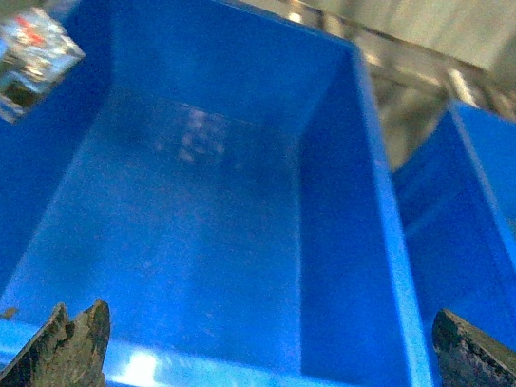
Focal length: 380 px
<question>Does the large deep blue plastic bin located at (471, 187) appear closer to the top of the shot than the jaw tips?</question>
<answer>yes</answer>
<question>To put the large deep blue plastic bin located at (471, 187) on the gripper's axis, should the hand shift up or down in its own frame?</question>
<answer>down</answer>
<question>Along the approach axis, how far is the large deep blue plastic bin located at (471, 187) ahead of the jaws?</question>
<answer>about 0.333 m</answer>
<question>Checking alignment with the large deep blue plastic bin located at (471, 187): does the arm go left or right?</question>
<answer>right</answer>
